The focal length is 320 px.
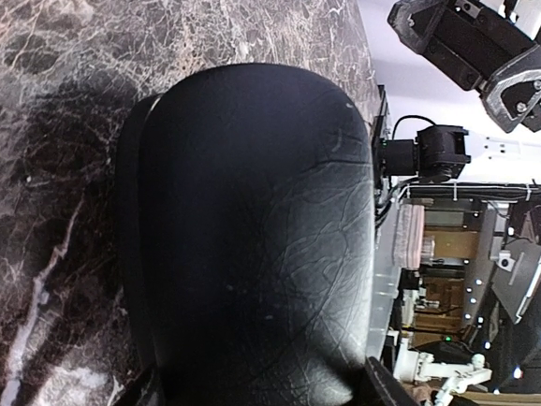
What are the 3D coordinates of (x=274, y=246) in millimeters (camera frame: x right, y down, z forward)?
(1, 10, 72)

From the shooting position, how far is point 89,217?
0.337ft

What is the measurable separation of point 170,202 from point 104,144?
0.187 feet

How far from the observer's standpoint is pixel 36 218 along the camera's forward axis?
3.33 inches

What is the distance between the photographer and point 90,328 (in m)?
0.101

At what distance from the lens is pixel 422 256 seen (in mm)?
803

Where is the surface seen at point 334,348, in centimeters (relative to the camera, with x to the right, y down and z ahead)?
(1.6, 3.7, 7.5)

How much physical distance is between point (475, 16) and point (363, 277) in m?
0.229

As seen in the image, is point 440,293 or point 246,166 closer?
point 246,166

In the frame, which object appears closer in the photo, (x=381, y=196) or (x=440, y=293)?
(x=381, y=196)

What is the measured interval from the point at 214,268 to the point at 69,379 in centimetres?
8.2

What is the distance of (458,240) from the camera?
4.435 metres

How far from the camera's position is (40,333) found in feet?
0.271

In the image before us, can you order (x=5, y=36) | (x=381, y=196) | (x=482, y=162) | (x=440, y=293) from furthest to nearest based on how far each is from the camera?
1. (x=440, y=293)
2. (x=381, y=196)
3. (x=482, y=162)
4. (x=5, y=36)

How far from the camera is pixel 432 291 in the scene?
430.2 centimetres

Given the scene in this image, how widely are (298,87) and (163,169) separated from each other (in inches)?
1.51

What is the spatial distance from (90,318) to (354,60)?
453 mm

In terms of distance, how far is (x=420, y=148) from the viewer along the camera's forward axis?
473 millimetres

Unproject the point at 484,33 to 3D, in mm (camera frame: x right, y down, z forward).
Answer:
(155, -122, 174)

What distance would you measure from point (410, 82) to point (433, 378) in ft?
3.009

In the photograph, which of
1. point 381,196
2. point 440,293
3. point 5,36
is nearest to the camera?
point 5,36

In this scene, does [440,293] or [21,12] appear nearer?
[21,12]

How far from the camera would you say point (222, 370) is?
7.0 centimetres
